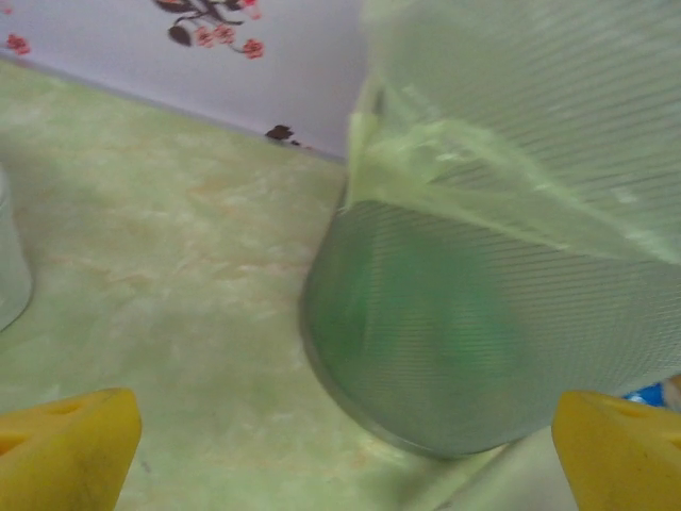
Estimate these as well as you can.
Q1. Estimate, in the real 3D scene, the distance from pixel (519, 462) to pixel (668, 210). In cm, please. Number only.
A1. 27.4

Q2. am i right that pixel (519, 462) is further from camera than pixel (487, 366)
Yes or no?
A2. Yes.

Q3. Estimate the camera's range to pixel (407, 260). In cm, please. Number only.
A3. 20.3

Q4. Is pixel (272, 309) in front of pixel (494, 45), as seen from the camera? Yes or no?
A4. No.

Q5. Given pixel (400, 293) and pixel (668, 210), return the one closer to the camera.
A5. pixel (668, 210)

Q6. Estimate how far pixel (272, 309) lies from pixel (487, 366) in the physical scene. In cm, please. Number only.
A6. 17.8

